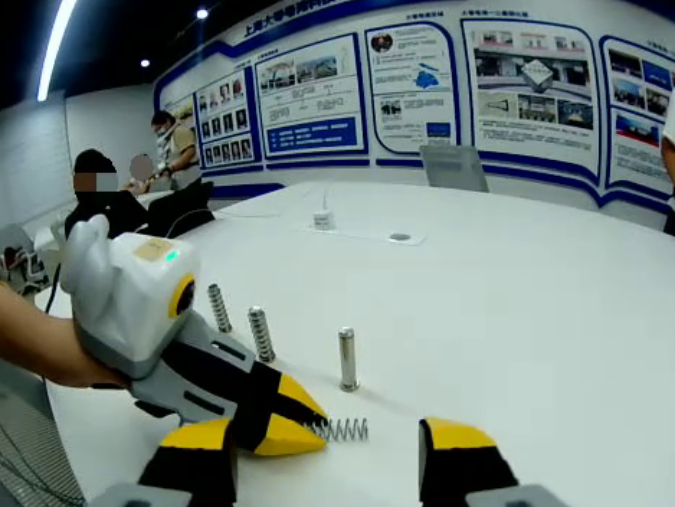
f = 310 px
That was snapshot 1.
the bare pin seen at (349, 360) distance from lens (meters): 0.223
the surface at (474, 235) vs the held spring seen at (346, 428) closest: held spring seen at (346, 428)
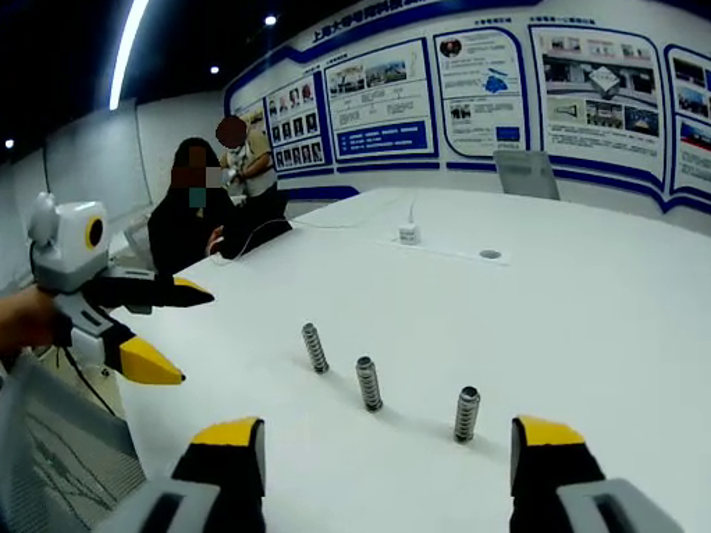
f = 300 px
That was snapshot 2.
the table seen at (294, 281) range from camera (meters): 0.523
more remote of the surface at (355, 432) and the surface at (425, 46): surface at (425, 46)
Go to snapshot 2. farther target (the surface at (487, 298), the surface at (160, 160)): surface at (160, 160)
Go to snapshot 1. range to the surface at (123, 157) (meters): 3.685
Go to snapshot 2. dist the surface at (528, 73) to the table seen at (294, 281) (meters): 2.119
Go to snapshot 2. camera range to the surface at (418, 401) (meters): 0.242
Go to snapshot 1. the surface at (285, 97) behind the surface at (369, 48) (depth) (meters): 0.600
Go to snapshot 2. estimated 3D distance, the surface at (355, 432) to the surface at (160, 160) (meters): 4.886
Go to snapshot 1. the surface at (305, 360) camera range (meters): 0.273
